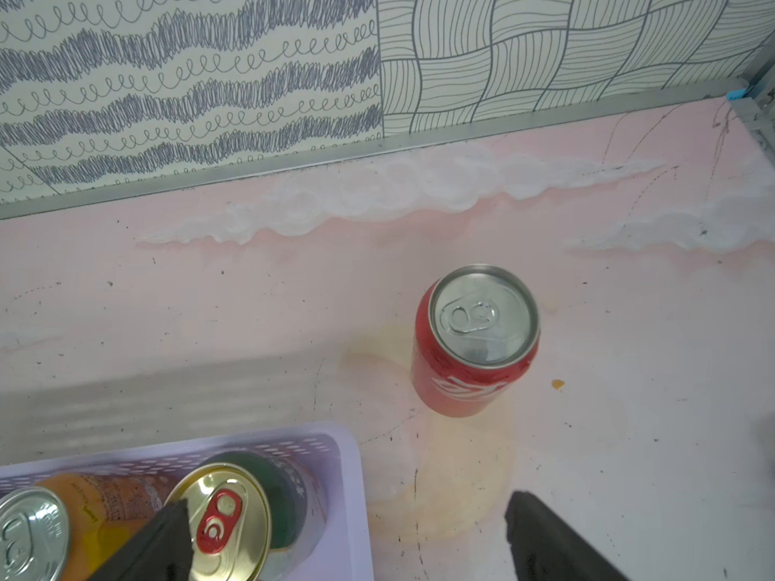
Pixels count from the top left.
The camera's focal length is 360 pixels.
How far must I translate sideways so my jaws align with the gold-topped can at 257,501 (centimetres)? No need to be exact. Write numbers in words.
Four centimetres left.

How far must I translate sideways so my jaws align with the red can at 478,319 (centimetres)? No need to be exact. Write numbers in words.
Seven centimetres right.

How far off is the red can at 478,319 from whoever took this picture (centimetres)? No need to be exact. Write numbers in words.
Eighteen centimetres.

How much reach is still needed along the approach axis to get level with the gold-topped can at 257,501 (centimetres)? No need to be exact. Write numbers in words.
Five centimetres.

